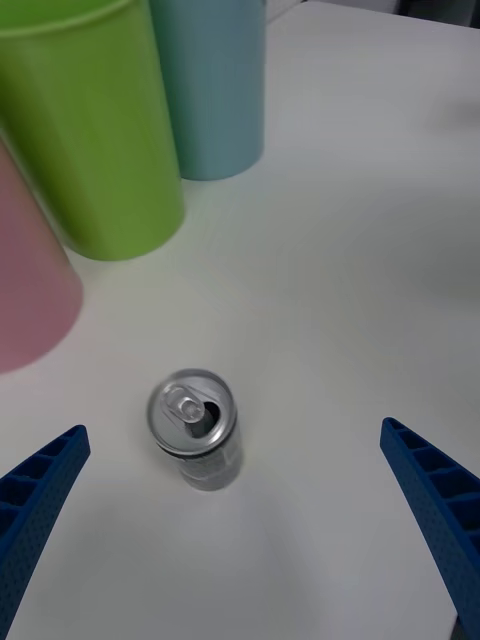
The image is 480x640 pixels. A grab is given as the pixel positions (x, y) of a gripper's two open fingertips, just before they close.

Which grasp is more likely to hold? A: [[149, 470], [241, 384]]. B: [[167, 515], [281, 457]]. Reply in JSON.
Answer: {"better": "A", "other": "slips"}

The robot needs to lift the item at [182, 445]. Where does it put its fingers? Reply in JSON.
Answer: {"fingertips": [[144, 453], [249, 400]]}

